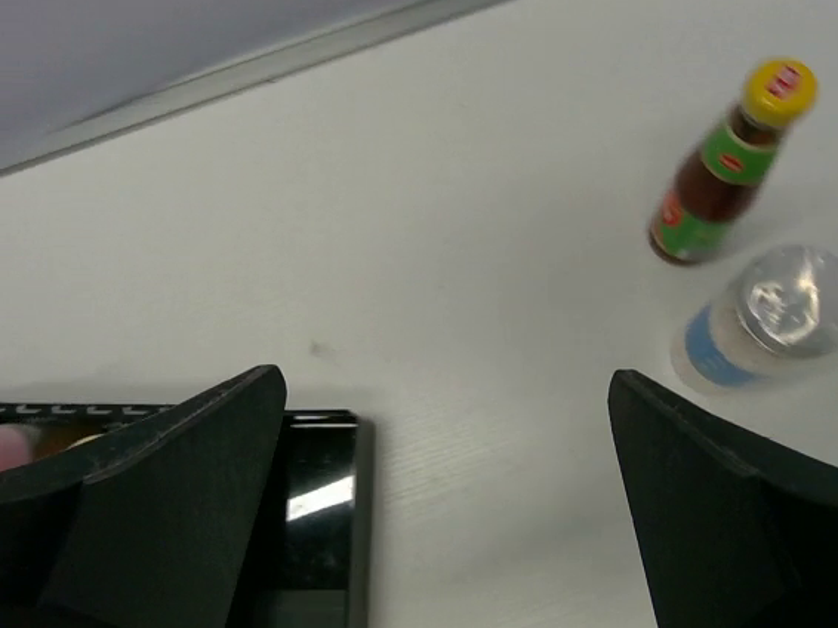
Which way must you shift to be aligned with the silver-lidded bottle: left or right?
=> Right
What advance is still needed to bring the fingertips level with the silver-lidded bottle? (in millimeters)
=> Approx. 102 mm
